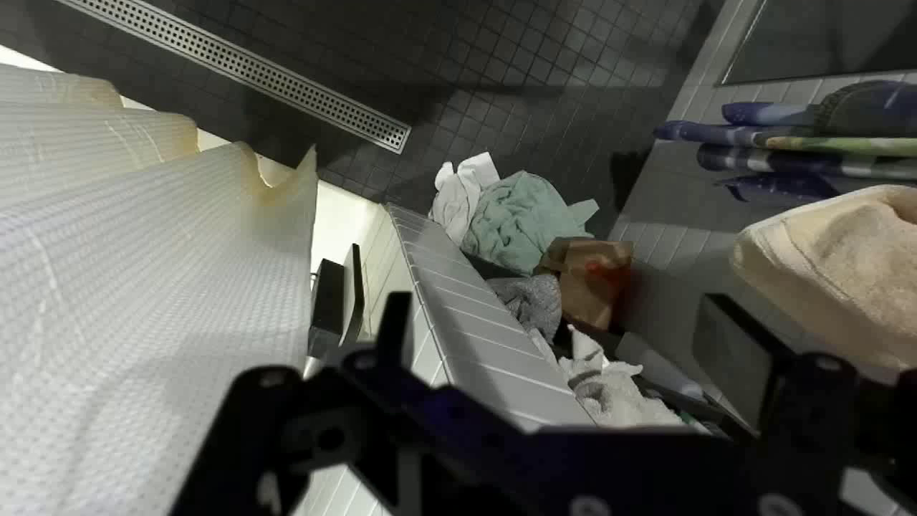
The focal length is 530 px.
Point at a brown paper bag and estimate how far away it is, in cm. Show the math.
Location: (587, 262)
Edge pixels: (539, 262), (623, 288)
Apparent size = sqrt((623 - 539)**2 + (288 - 262)**2) = 88 px
Real size ~ 20.7 cm
Distance from the camera = focal length * real size / apparent size = 530 * 20.7 / 88 = 124.7 cm
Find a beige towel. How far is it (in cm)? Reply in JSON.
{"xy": [826, 256], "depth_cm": 54.5}
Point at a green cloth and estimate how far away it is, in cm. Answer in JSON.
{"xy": [524, 213], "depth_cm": 131.7}
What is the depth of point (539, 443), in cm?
8.5
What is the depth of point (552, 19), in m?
1.265
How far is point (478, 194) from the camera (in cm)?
130.5
